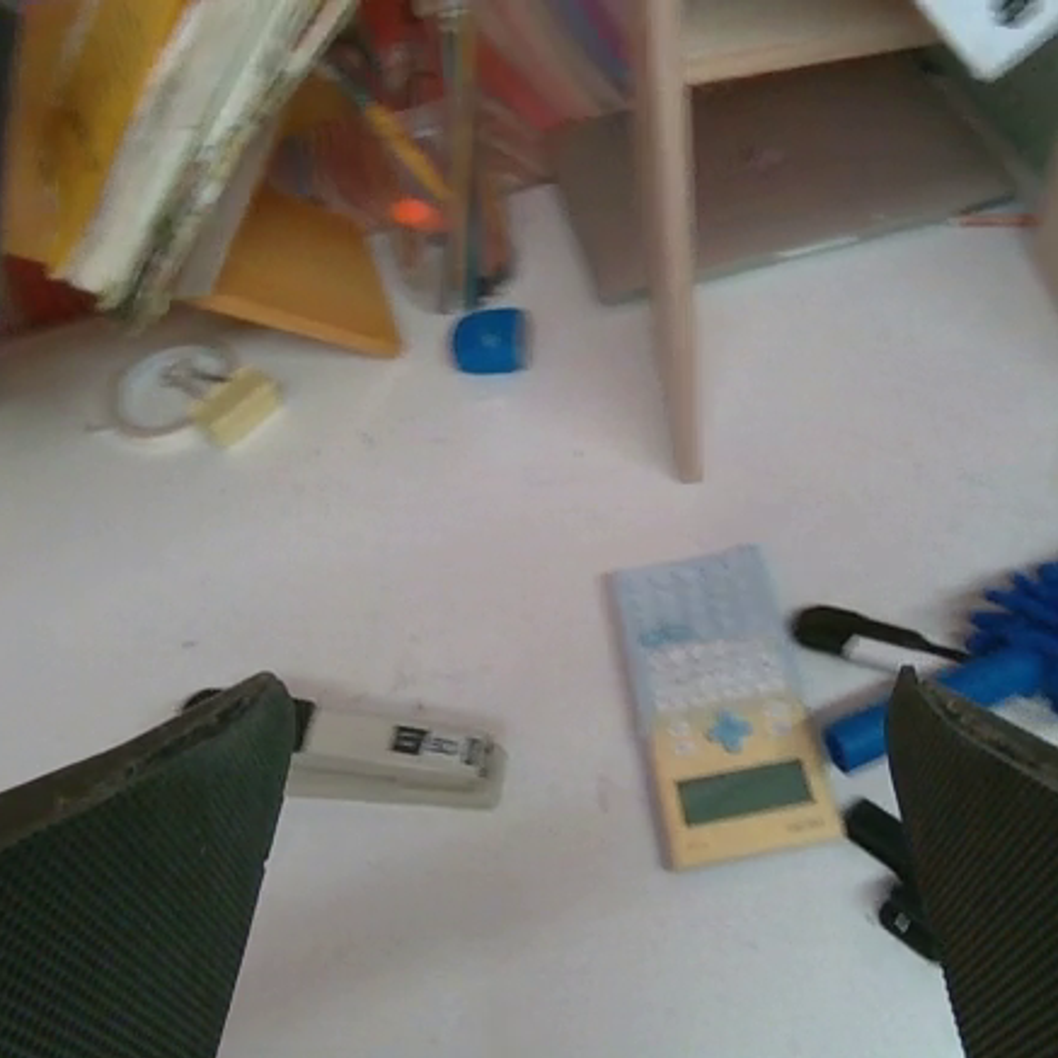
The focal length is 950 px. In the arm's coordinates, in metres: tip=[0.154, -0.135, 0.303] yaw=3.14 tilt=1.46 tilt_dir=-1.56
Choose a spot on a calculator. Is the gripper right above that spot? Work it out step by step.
Calculator: at (729, 739)
Spot straight below the gripper: (674, 1009)
Error right in the picture ≈ 0.032 m
Error up in the picture ≈ 0.115 m
Picture right, in the arm's axes = (cos(yaw), sin(yaw)) = (cos(3.14), sin(3.14)) = (-1.000, 0.002)
Picture up, in the arm's axes = (-sin(yaw), cos(yaw)) = (-0.002, -1.000)
Move = error right · picture right + error up · picture up = 0.032 · (-1.000, 0.002) + 0.115 · (-0.002, -1.000) = (-0.032, -0.115) m
New position = tip + move = (0.154, -0.135) + (-0.032, -0.115) = (0.122, -0.250) m
Length of the move = √((-0.032)² + (-0.115)²) = 0.119 m
Lined up (within 0.02 m)? 0.119 ≥ 0.02, so no
